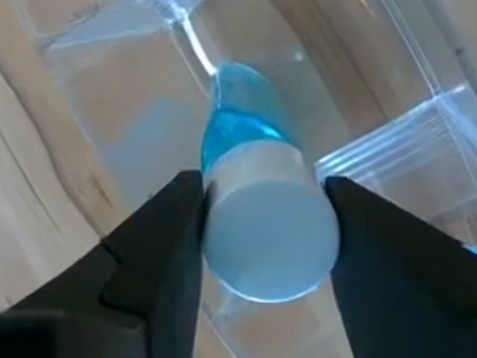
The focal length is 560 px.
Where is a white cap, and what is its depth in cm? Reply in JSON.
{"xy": [271, 226], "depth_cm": 9.1}
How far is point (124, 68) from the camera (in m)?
0.190
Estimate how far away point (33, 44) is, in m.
0.195
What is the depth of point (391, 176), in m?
0.176
